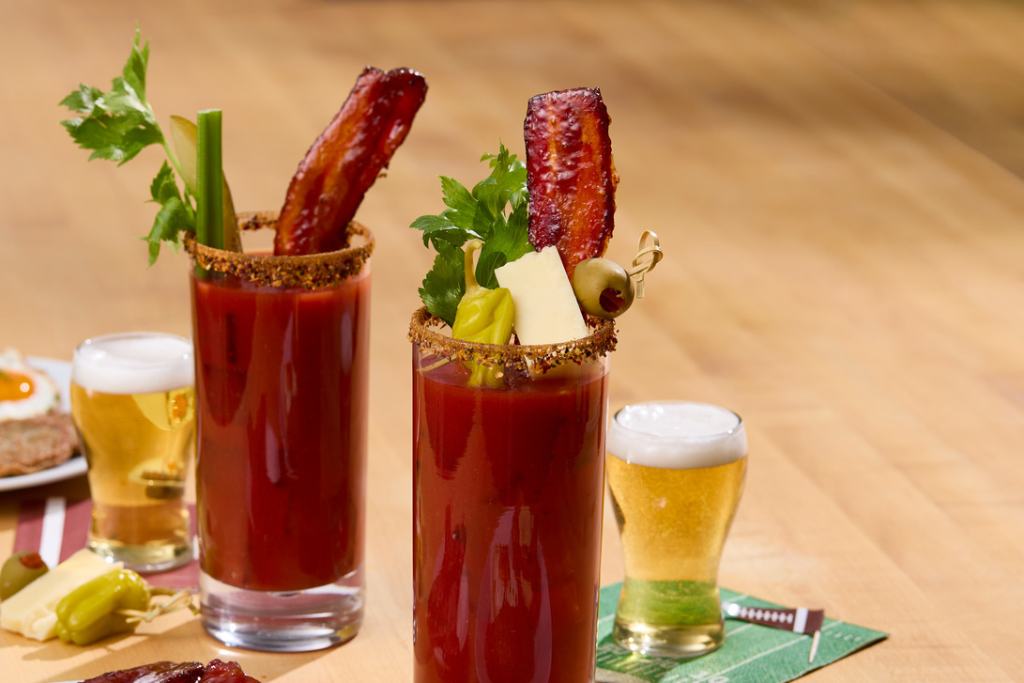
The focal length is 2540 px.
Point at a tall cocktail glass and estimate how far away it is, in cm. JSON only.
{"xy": [506, 538], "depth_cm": 98.2}
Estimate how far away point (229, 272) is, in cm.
107.2
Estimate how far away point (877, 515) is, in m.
1.264
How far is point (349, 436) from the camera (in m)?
1.115
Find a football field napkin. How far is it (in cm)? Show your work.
Position in the image: (730, 662)
Edges: (598, 668), (885, 637)
Apparent size = √((885 − 598)² + (668 − 637)²) = 289 px
Physical size ≈ 12.5 cm
Distance = focal length × physical size / apparent size = 2540 × 12.5 / 289 = 109.9 cm
